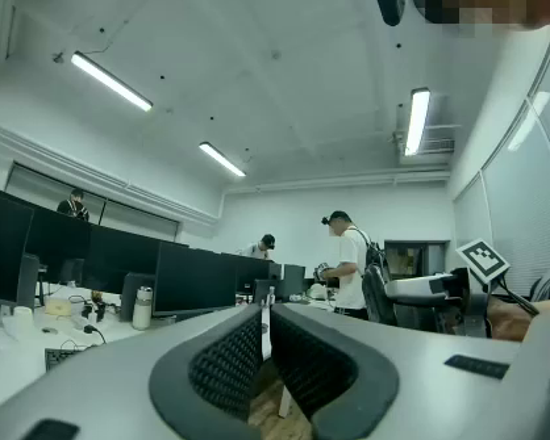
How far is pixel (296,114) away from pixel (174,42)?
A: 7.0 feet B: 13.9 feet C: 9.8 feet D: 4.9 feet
A
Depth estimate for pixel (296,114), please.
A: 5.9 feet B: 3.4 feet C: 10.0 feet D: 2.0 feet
C
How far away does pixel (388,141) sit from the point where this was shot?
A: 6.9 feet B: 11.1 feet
B
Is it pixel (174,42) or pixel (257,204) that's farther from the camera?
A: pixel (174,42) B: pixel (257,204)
B
